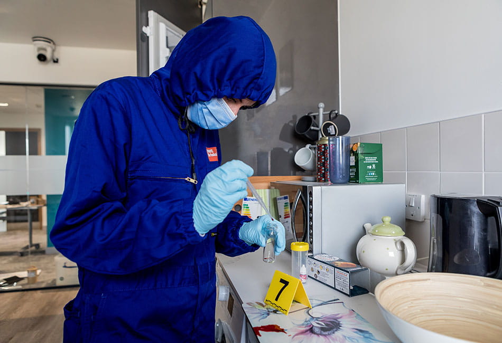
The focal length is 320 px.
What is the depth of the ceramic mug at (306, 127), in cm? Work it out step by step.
Edge pixels: (308, 113), (308, 141)
Physical size ≈ 15.5 cm
Size in the image = 141 − 113 = 28 px
Depth = focal length × physical size / size in the image = 320 × 15.5 / 28 = 177.1 cm
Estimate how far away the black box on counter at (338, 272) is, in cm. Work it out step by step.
Edge pixels: (307, 264), (370, 286)
Physical size ≈ 20.4 cm
Size in the image = √((370 − 307)² + (286 − 264)²) = 67 px
Depth = focal length × physical size / size in the image = 320 × 20.4 / 67 = 97.4 cm
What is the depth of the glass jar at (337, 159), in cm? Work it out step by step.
Edge pixels: (339, 135), (339, 183)
Physical size ≈ 20.3 cm
Size in the image = 183 − 135 = 48 px
Depth = focal length × physical size / size in the image = 320 × 20.3 / 48 = 135.3 cm
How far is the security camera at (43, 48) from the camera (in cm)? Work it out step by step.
Edge pixels: (44, 36), (44, 62)
Physical size ≈ 27.5 cm
Size in the image = 62 − 36 = 26 px
Depth = focal length × physical size / size in the image = 320 × 27.5 / 26 = 338.5 cm
